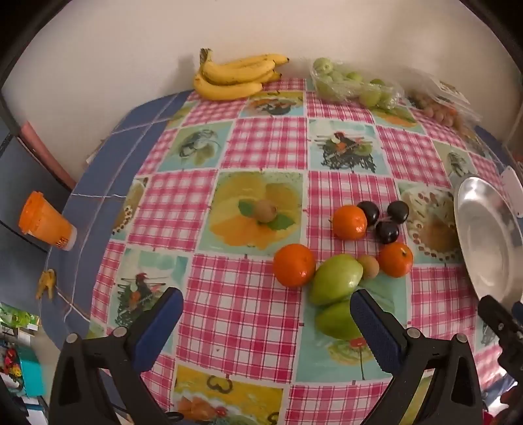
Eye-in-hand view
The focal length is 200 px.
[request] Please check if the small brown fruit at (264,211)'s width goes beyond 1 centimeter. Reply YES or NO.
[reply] YES
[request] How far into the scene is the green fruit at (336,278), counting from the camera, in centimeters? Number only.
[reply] 14.5
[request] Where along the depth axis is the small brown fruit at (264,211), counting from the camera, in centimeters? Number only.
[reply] 19.7
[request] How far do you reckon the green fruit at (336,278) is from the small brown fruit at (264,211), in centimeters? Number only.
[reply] 9.4
